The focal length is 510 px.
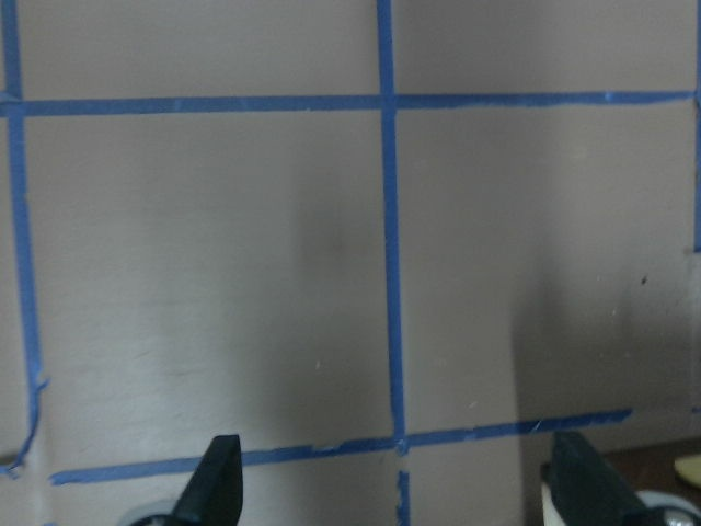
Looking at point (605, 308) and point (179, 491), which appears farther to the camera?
point (605, 308)

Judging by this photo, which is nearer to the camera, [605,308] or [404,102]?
[404,102]

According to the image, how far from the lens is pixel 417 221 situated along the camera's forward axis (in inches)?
14.39

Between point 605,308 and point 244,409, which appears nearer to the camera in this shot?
point 244,409

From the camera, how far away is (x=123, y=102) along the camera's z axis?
331 millimetres

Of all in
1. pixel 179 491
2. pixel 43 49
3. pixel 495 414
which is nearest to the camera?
pixel 43 49

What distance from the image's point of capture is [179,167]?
34.0cm

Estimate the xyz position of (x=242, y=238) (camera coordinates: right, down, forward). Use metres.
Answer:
(-0.080, -0.017, 0.349)

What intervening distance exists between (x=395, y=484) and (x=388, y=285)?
14.7 cm

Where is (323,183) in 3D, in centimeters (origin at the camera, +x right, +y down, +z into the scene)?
(-2.5, -5.5, 35.4)

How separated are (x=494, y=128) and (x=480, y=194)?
0.157 ft

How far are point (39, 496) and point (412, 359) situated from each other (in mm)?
269

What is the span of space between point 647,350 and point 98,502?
416 mm

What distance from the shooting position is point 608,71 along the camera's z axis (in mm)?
376

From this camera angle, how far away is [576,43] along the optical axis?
37.1 centimetres

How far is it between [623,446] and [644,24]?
32.0 cm

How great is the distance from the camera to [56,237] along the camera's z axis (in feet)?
1.092

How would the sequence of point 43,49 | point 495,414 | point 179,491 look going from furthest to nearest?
1. point 495,414
2. point 179,491
3. point 43,49

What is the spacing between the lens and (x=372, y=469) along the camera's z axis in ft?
1.224

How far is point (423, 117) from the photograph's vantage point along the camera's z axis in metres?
0.360

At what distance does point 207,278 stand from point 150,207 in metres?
0.060

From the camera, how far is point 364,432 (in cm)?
37.1

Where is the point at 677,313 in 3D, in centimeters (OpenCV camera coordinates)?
(24.8, 4.0, 39.9)
